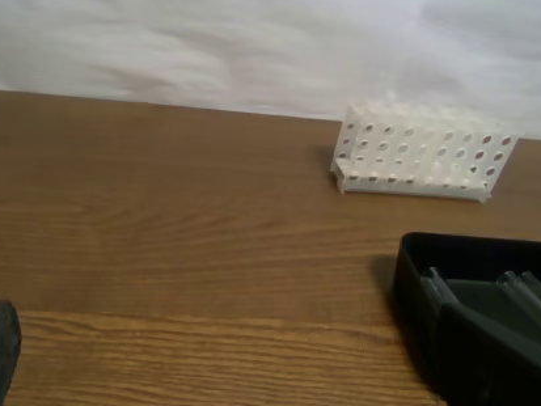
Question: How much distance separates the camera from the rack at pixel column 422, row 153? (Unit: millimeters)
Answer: about 460 mm

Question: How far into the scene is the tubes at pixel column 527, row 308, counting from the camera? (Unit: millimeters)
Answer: about 346 mm

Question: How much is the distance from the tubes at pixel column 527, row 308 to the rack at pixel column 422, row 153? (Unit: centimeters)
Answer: about 17.8 cm

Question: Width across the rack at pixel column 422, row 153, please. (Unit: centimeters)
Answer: about 9.9 cm

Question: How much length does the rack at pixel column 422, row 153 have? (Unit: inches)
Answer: about 7.5 in

